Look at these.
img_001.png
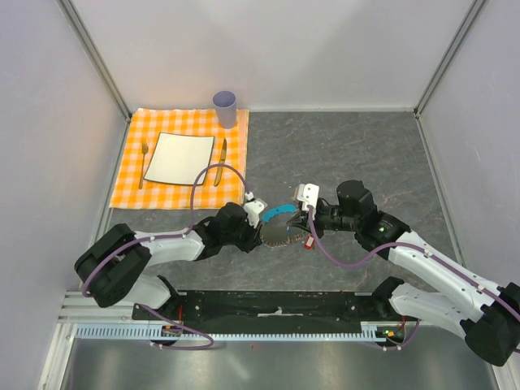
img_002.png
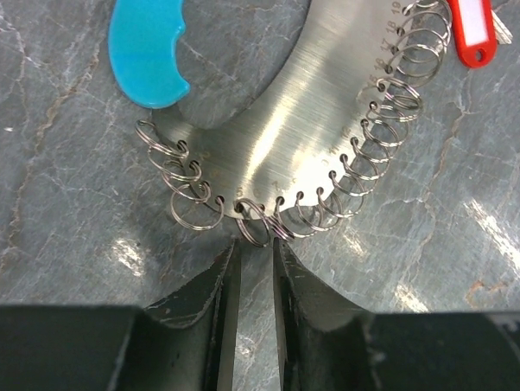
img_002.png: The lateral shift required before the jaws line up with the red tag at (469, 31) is 4.2 inches right.
